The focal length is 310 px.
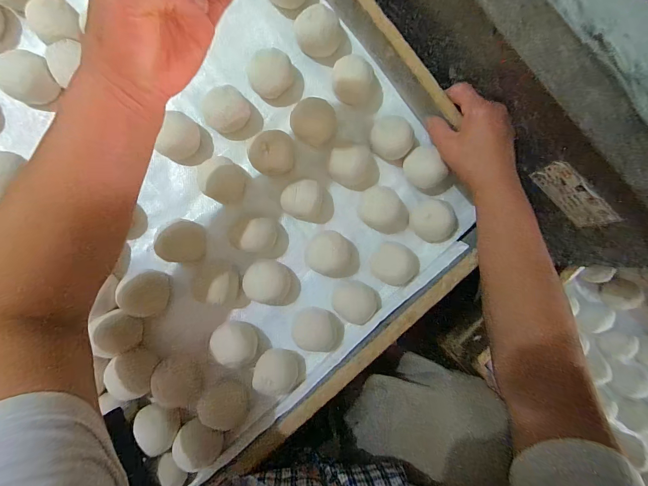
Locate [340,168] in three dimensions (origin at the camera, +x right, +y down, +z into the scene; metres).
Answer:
(0.021, -0.093, 0.382)

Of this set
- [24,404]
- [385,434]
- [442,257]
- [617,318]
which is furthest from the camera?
[617,318]

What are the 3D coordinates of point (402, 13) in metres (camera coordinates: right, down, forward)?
(0.095, -0.277, 0.371)

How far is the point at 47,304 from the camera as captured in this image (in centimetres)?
22.4

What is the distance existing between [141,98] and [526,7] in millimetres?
307

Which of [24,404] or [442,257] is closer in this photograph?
[24,404]

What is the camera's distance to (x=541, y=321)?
322 millimetres

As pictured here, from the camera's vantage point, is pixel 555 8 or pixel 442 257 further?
pixel 442 257

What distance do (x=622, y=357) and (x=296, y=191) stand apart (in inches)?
24.52

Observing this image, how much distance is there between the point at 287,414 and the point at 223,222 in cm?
24.4

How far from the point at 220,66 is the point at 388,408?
469 millimetres

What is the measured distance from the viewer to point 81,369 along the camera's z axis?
0.254m

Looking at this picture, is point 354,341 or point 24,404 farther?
point 354,341

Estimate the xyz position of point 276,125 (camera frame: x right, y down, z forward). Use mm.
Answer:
(-63, -155, 403)

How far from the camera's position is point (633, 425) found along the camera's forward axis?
527 millimetres

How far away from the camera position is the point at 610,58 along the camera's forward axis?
0.235 m

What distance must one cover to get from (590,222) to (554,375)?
19.0 cm

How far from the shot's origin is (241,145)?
0.405 metres

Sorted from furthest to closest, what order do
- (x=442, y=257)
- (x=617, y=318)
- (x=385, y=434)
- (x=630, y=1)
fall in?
1. (x=617, y=318)
2. (x=442, y=257)
3. (x=385, y=434)
4. (x=630, y=1)

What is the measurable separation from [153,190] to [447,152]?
36.8cm

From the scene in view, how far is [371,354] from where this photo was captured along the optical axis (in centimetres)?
35.8

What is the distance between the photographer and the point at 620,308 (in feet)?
1.761

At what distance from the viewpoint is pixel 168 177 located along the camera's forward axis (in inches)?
15.32
